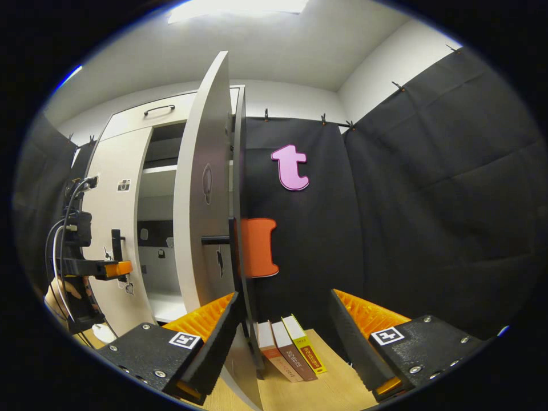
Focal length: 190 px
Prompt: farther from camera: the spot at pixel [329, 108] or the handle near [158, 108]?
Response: It's the spot at pixel [329, 108].

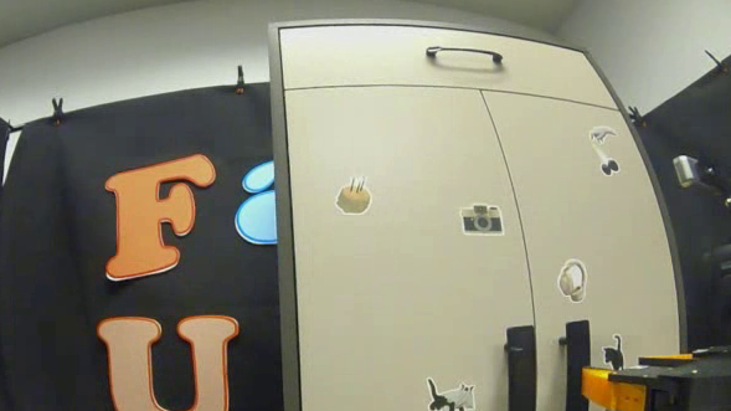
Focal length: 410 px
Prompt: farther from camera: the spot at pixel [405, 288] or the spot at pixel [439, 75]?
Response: It's the spot at pixel [439, 75].

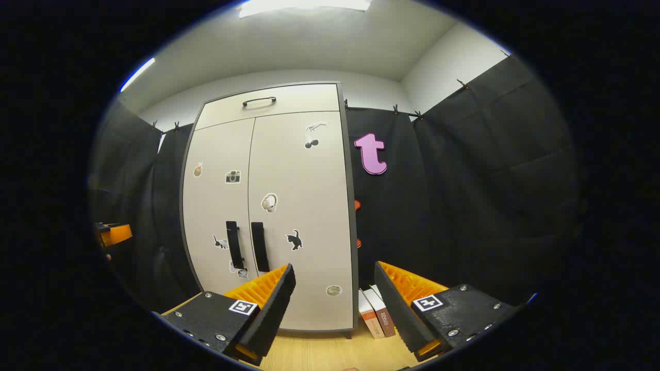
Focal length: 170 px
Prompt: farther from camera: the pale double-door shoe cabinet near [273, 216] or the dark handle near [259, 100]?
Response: It's the dark handle.

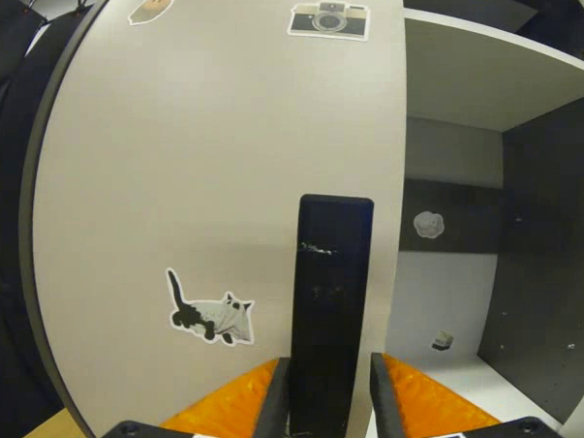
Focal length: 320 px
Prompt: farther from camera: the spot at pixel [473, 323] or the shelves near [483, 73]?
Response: It's the spot at pixel [473, 323].

